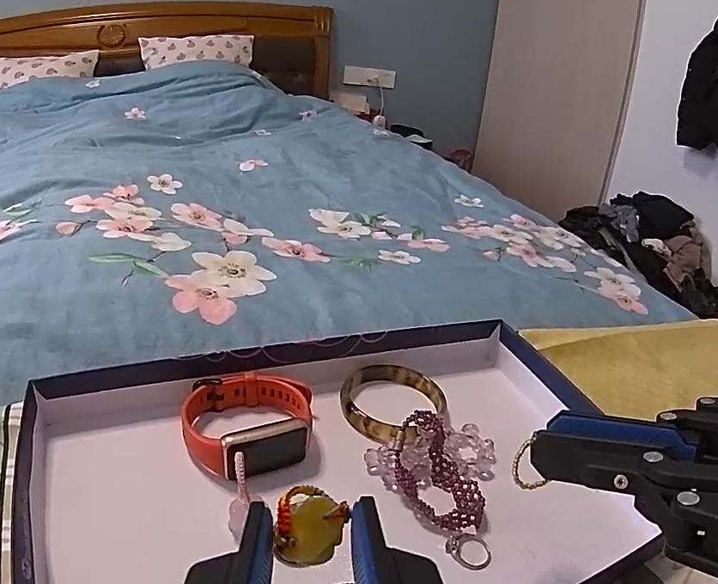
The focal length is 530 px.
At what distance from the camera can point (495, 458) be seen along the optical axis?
0.276 meters

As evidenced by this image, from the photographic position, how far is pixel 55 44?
1673 millimetres

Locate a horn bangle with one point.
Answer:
(392, 394)

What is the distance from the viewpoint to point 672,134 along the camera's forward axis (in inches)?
63.63

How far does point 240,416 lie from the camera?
0.274 metres

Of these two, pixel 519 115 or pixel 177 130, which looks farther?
pixel 519 115

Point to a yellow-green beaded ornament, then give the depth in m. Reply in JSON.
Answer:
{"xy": [311, 532], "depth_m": 0.116}

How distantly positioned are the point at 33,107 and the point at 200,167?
0.984m

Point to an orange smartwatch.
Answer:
(246, 425)

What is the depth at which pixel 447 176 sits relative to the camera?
1224mm

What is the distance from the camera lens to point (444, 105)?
2570mm

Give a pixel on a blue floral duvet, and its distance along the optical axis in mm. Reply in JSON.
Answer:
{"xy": [149, 223], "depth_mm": 630}

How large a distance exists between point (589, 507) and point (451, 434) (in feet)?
0.292

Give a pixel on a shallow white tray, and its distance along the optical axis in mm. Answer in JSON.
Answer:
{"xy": [98, 507], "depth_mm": 204}

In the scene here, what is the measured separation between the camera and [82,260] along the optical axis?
0.505 m

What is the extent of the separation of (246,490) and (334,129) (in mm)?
1449

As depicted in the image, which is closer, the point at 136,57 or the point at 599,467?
the point at 599,467

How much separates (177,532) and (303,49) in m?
2.214

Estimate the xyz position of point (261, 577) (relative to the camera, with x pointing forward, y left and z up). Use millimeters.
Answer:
(88, 18, -53)

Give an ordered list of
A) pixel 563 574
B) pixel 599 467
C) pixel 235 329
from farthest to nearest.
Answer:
pixel 235 329 → pixel 563 574 → pixel 599 467

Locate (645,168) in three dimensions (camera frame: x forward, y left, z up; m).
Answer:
(1.756, -1.077, 0.501)

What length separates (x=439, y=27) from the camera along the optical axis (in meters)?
2.358

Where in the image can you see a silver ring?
(471, 555)
